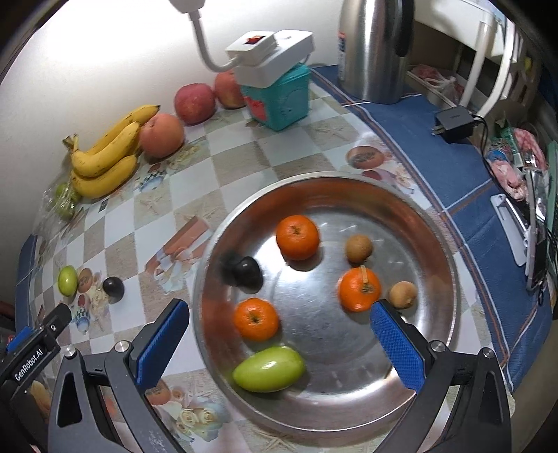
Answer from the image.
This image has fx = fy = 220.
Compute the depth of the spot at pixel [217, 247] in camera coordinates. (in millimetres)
185
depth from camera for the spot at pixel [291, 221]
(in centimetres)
18.3
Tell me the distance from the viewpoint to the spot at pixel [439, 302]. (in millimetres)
149
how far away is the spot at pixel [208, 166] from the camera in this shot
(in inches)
10.3
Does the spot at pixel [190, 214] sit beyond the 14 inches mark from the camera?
No
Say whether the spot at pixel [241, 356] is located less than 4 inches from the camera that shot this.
No
